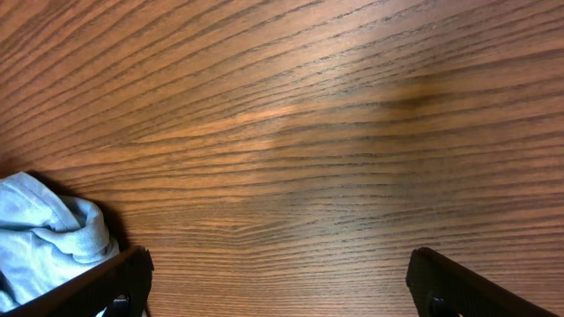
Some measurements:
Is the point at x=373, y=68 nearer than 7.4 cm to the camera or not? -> No.
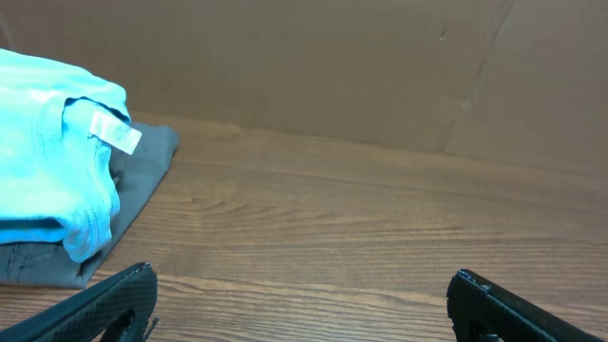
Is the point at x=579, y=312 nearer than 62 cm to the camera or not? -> Yes.
